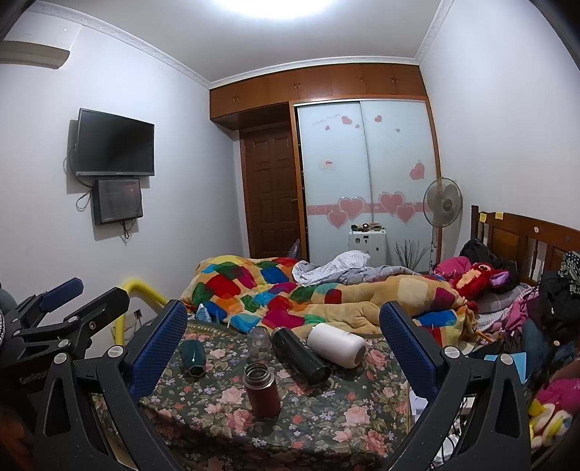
Prompt: How much depth separates the point at (233, 263) from the point at (190, 233)? No need to be exact.
Response: 84 cm

Prompt: how far is it the point at (190, 233) to the point at (312, 197)
No need to be exact.
Response: 132 cm

Prompt: Between the point at (336, 271) and the point at (359, 140), which is further from where the shot was taken?
Response: The point at (359, 140)

Prompt: Taking depth into account, what's the distance between the point at (221, 46) and the point at (336, 271)? No need to be exact.
Response: 223 cm

Prompt: Compute the depth of the point at (357, 209) in camera coordinates. No need to be exact.
Response: 233 cm

Prompt: dist the point at (357, 209) to the point at (359, 140)? No need to be exact.
Response: 73 cm

